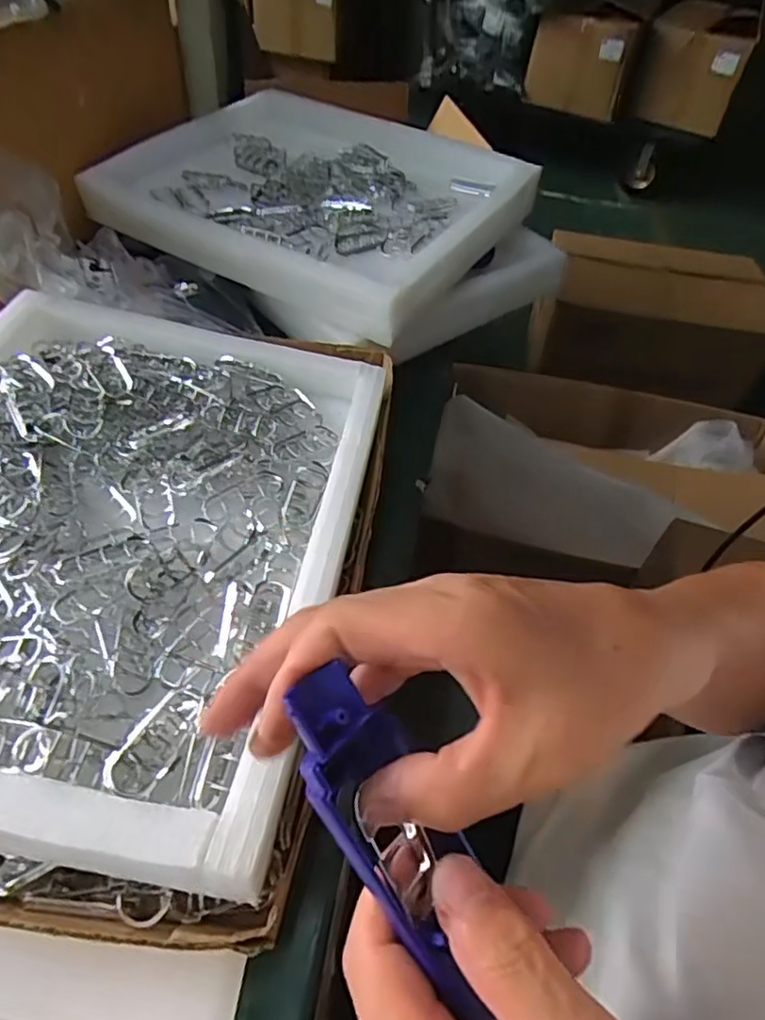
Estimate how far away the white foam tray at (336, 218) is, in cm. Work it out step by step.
Edge pixels: (79, 172), (464, 275)
True size ≈ 39.7 cm
Size in the image = sqrt((464 - 79)^2 + (275 - 172)^2) = 399 px
Focal length ≈ 630 px
Depth = focal length * true size / size in the image = 630 * 39.7 / 399 = 62.7 cm
